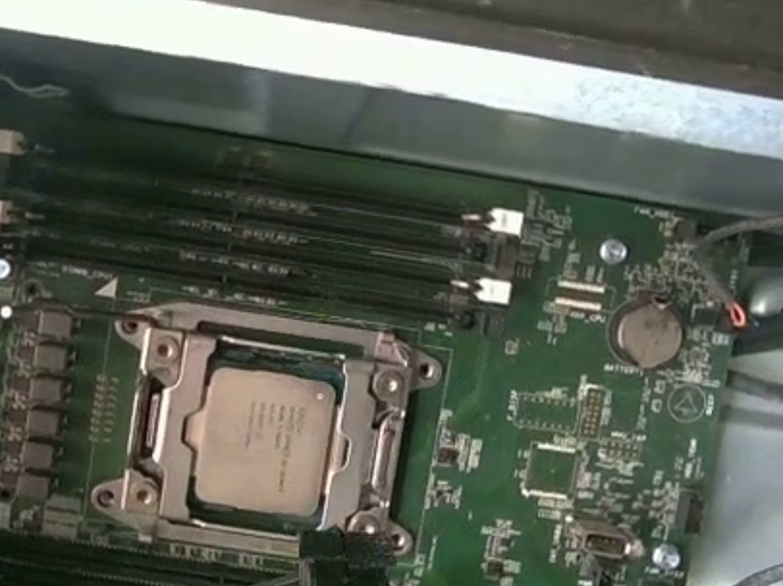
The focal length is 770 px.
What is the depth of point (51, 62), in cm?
19.4
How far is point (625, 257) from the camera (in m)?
0.244
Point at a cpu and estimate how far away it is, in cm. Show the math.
Pixel: (267, 442)
Edge pixels: (185, 431), (328, 451)
Apparent span = sqrt((328 - 185)^2 + (451 - 431)^2) = 144 px
True span ≈ 4.5 cm
Depth = focal length * true span / apparent span = 770 * 4.5 / 144 = 24.1 cm
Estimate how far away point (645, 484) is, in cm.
24.9
